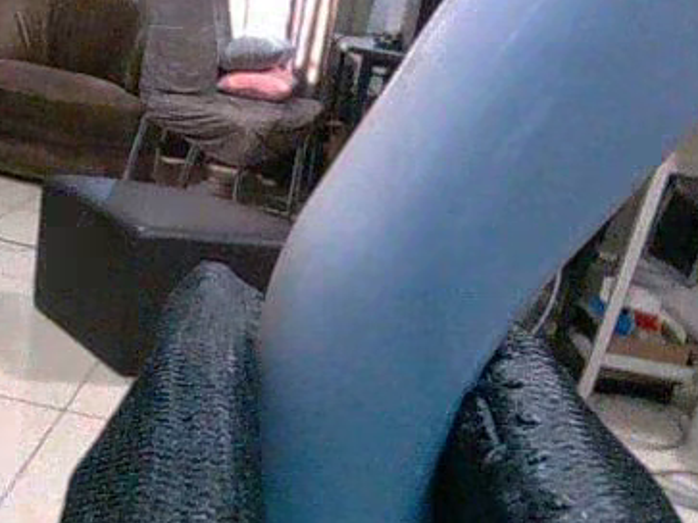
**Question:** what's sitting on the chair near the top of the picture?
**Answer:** it looks like a couple of cushions, one greyish and one pink.

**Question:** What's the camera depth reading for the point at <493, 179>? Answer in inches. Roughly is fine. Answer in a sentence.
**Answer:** It's roughly 3 inches from the lens.

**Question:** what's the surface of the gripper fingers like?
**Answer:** they're black with a bumpy, ridged texture.

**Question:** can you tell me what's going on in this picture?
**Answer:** a big smooth bluish curved object sits between two dark textured gripper fingers, in a room with a tiled floor, a dark boxy piece of furniture, a covered chair and a brown sofa.

